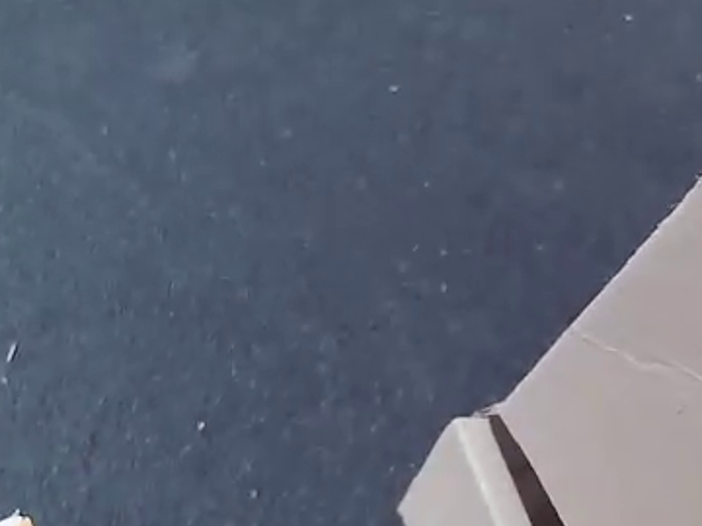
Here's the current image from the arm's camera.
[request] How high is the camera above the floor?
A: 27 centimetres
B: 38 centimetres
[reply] A
